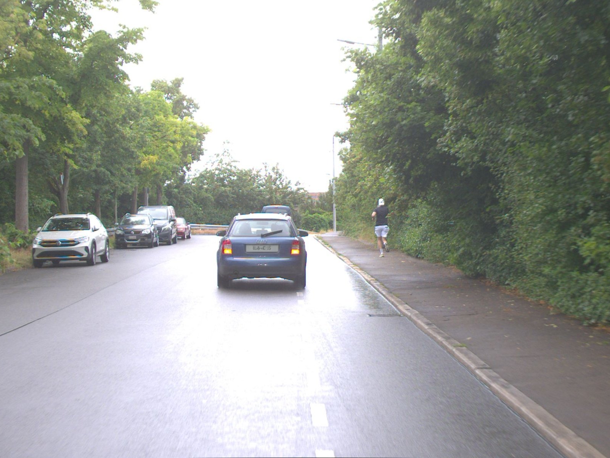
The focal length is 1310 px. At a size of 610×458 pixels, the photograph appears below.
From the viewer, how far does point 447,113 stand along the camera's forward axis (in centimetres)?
2460

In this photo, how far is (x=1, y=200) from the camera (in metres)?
53.6

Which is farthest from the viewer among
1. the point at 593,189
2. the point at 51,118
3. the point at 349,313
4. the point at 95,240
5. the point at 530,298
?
the point at 51,118

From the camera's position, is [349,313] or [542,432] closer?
[542,432]

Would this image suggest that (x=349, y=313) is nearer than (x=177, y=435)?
No

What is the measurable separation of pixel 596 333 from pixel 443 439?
22.0ft

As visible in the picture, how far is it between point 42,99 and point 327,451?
1074 inches

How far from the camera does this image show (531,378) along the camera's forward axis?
11.6 m

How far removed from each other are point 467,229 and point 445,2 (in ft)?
32.0

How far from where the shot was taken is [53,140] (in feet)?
136

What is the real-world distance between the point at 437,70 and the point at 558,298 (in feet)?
14.0

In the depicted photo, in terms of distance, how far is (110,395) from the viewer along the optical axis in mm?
10890

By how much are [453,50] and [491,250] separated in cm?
594

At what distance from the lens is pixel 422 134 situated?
23.3 m

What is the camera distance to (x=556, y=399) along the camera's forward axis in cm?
1025

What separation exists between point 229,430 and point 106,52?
3268 cm

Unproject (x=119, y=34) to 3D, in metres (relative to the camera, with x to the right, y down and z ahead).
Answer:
(-5.95, -6.19, 41.87)

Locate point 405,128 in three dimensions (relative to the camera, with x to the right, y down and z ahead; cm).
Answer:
(179, -177, 2324)

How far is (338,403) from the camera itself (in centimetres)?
1042

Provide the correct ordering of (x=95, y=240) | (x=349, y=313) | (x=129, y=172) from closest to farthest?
(x=349, y=313), (x=95, y=240), (x=129, y=172)

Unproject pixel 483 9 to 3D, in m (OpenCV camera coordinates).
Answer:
(2.32, -2.83, 16.98)

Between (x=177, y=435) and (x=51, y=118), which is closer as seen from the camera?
(x=177, y=435)

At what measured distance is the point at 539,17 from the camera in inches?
594
